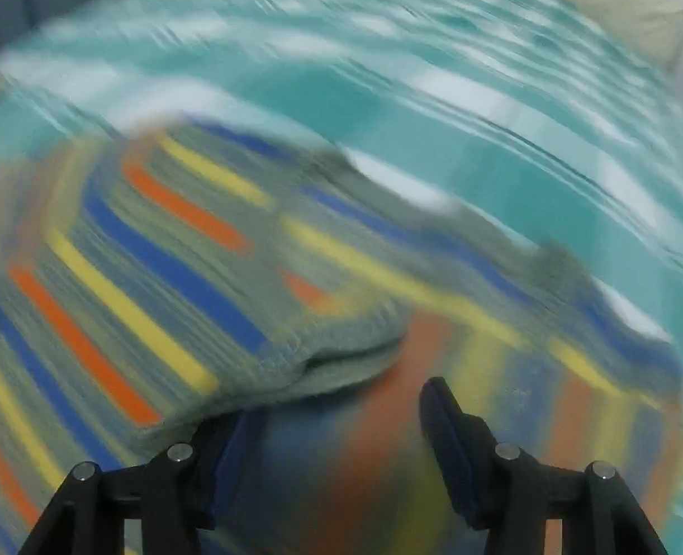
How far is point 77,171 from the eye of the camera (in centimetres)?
17.9

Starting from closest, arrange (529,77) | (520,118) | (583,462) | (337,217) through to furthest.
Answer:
(583,462) → (337,217) → (520,118) → (529,77)

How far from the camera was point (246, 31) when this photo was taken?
332mm

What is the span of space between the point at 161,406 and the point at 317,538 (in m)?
0.076

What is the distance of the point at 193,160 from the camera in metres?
0.183

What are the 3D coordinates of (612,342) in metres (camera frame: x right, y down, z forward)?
(0.141, 0.031, 0.135)

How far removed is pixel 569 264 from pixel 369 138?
14.4 centimetres

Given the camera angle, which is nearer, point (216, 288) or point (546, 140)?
point (216, 288)

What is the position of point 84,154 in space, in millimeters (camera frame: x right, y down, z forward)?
(-189, -94, 189)

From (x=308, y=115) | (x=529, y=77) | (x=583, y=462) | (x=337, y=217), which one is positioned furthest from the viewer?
(x=529, y=77)

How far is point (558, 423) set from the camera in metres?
0.118

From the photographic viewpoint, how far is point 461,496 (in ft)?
0.223

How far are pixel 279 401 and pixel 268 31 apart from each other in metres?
0.413

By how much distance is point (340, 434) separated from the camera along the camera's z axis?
0.377 ft

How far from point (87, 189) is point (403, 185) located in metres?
0.196

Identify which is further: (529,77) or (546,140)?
(529,77)

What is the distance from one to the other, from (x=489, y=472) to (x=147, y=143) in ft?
0.811

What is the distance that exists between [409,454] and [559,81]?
22.64 inches

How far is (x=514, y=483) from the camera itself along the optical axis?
59 mm

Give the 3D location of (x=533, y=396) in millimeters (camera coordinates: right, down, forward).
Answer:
(83, 50, 125)

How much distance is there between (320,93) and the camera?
0.238m

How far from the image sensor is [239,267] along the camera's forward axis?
0.149 metres
